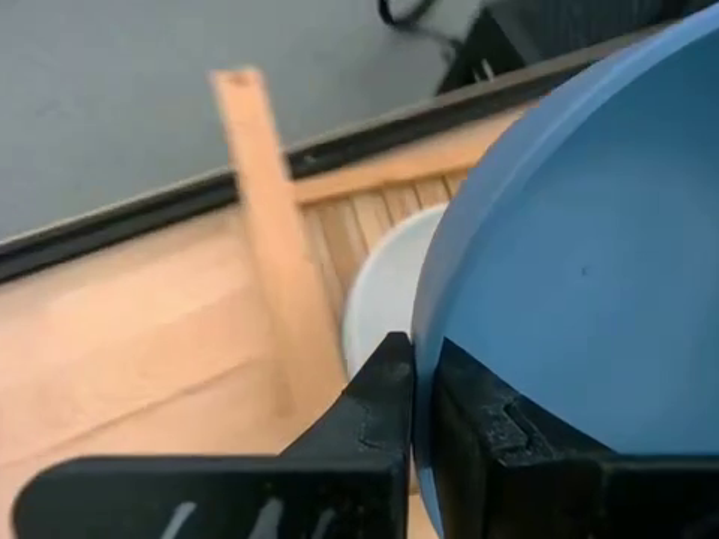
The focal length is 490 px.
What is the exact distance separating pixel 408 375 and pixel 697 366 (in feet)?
0.363

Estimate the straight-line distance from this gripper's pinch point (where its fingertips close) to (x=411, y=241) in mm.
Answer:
183

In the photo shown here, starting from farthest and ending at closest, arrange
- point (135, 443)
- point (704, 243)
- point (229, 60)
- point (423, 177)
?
point (229, 60) > point (423, 177) > point (135, 443) > point (704, 243)

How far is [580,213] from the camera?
4.65 inches

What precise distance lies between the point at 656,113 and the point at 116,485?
0.399 ft

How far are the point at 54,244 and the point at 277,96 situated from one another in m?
1.078

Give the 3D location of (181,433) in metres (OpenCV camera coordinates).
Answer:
(-0.120, 0.111, 0.329)

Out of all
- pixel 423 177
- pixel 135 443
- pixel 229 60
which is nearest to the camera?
pixel 135 443

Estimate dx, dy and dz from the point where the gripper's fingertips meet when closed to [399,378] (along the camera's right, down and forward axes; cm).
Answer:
(-0.7, -0.2, -2.9)

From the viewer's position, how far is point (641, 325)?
5.42 inches

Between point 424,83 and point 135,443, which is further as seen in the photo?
point 424,83

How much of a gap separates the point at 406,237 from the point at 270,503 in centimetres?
25.4

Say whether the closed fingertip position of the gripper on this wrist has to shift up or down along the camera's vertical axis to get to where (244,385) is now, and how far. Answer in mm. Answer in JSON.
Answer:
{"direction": "down", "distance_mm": 61}

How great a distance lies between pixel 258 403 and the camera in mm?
340

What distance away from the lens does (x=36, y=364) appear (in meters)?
0.326

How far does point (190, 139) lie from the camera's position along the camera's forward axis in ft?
4.135

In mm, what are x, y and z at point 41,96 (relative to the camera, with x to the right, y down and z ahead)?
(-790, -430, 1223)

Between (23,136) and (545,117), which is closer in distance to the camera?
(545,117)

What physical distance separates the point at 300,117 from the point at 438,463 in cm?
132.2

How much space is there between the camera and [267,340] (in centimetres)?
35.1

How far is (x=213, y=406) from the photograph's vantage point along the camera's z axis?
0.336 m

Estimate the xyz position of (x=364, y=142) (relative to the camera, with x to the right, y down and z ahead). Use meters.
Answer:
(0.004, -0.100, 0.386)

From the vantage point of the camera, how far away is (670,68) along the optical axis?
99mm

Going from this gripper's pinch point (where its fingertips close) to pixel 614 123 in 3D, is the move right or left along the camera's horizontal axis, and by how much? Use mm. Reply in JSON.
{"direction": "right", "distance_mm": 43}

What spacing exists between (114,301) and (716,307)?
0.343m

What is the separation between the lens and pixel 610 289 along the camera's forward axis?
0.132 metres

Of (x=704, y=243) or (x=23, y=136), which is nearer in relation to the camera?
(x=704, y=243)
